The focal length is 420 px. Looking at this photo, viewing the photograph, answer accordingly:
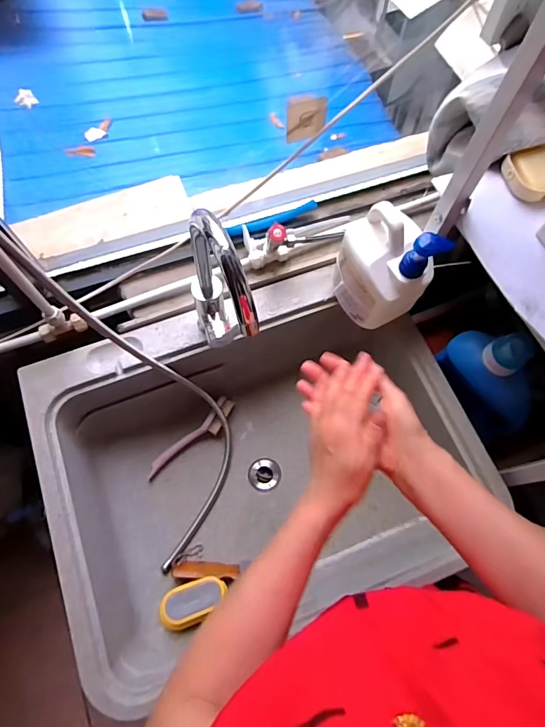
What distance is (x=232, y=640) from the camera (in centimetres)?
38.5

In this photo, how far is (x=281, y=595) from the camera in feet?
1.34

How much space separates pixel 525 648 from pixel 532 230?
20.60 inches

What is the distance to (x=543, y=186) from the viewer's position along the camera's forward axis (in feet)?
1.97

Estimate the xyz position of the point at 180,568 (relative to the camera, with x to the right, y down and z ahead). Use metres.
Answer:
(-0.170, 0.379, 0.776)

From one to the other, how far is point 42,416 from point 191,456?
30.0 centimetres

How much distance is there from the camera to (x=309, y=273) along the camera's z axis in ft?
2.71

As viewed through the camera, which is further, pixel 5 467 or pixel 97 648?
pixel 5 467

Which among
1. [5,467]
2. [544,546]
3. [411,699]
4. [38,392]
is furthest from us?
[5,467]

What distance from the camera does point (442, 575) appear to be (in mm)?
597

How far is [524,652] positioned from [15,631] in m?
1.45

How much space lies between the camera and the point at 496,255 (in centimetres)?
56.9

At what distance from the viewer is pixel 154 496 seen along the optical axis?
2.749ft

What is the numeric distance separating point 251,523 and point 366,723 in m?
0.64

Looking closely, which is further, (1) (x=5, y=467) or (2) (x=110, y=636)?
(1) (x=5, y=467)

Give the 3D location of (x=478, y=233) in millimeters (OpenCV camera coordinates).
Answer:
(281, -178, 583)

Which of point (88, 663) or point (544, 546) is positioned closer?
point (544, 546)

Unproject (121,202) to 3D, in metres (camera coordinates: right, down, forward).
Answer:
(-0.321, -0.342, 0.901)

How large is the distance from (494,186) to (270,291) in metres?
0.40

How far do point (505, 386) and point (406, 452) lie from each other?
38.9 cm

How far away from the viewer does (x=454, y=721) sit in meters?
0.23

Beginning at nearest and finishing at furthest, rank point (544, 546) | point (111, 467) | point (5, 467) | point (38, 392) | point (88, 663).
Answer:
point (544, 546) → point (88, 663) → point (38, 392) → point (111, 467) → point (5, 467)

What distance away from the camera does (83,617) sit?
23.49 inches
